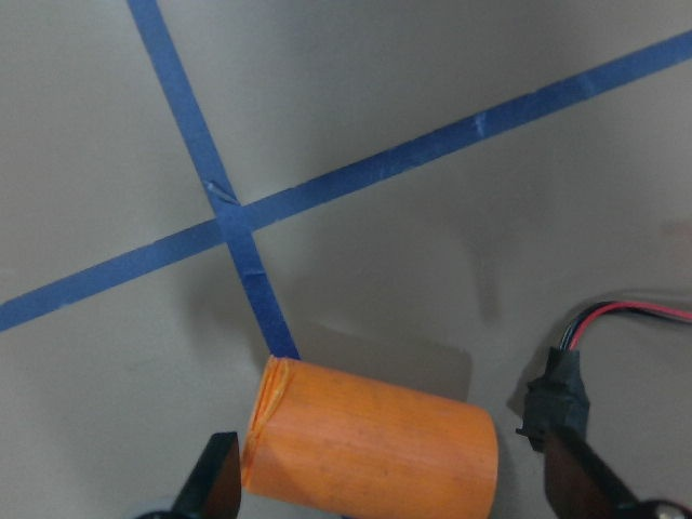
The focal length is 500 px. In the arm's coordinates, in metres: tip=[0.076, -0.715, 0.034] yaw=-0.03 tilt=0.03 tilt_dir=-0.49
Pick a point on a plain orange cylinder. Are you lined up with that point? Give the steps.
Plain orange cylinder: pixel (373, 448)
Going straight down, the gripper lands at: (387, 439)
Gap right in the image ≈ -0.004 m
Gap up in the image ≈ -0.002 m
Image right, in the arm's axes = (cos(yaw), sin(yaw)) = (cos(-0.03), sin(-0.03)) = (1.000, -0.030)
Image up, in the arm's axes = (-sin(yaw), cos(yaw)) = (0.030, 1.000)
Move = gap right × image right + gap up × image up = -0.004 × (1.000, -0.030) + (-0.002) × (0.030, 1.000) = (-0.004, -0.002) m
Goal = tip + move = (0.076, -0.715) + (-0.004, -0.002) = (0.072, -0.717) m
Length of the move = √((-0.004)² + (-0.002)²) = 0.004 m
Lined up (within 0.02 m)? 0.004 < 0.02, so yes
